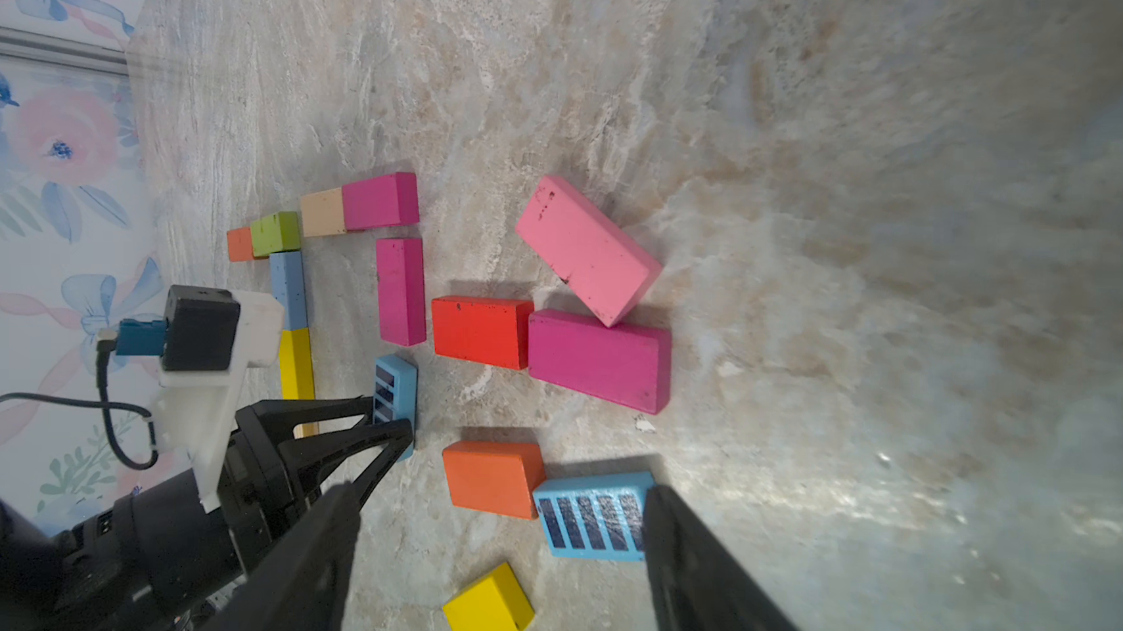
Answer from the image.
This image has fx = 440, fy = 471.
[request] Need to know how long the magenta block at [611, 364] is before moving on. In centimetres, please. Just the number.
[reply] 6.3
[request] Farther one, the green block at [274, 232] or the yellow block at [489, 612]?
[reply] green block
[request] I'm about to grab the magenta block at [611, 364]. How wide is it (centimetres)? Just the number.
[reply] 2.8
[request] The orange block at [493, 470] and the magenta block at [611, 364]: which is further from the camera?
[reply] orange block
